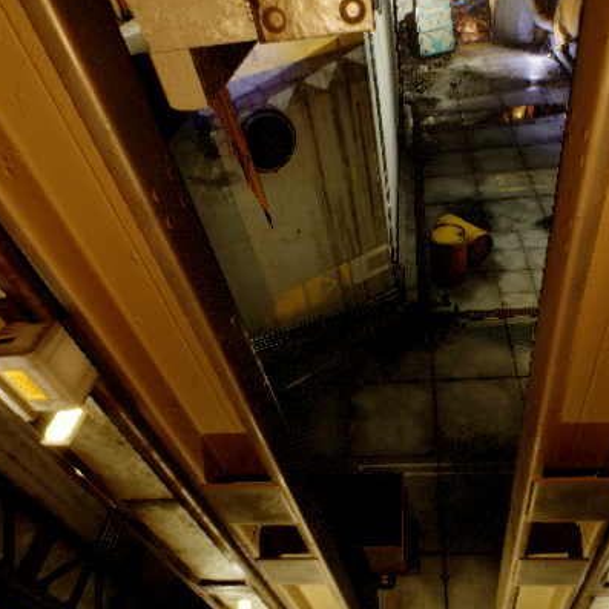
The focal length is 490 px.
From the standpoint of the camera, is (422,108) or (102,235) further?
(422,108)

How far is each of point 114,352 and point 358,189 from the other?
20.5 feet

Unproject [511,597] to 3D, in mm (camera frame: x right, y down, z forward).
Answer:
(1557, 2195, 3500)

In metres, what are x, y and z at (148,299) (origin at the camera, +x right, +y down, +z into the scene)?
(-0.61, -0.02, 2.07)

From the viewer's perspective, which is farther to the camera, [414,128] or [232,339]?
[414,128]

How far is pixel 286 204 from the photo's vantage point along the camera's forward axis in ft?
24.1

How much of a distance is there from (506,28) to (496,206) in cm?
1397

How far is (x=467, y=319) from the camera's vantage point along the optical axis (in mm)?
9627

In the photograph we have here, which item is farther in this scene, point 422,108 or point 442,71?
point 442,71

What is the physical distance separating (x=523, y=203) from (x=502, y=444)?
722 cm

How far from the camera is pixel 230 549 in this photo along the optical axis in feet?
11.3

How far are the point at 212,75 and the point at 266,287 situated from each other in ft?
19.1

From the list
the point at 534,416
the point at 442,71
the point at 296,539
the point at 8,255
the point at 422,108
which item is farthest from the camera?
the point at 442,71

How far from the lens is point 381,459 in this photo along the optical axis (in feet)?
25.8

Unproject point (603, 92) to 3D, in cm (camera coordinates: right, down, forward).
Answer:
(72, -51, 109)

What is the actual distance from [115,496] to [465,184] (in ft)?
41.1

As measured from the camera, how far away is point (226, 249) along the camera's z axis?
24.1 ft

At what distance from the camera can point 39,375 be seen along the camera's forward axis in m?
1.97

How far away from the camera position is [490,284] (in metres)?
10.2

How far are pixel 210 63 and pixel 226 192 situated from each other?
4683 mm

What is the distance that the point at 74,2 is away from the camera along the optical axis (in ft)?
4.20

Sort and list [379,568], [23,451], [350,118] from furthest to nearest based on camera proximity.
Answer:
[350,118], [379,568], [23,451]

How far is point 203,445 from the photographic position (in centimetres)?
274
